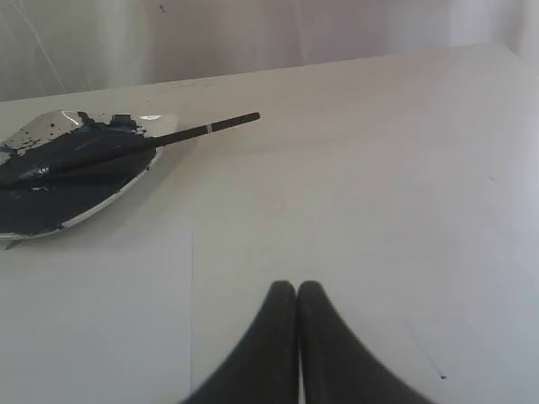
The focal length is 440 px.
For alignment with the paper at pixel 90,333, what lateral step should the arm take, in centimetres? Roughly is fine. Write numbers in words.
left fourteen centimetres
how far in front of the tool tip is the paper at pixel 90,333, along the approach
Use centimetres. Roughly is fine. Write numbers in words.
seventeen centimetres
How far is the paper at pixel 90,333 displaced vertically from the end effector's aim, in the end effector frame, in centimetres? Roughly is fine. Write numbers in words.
down thirteen centimetres
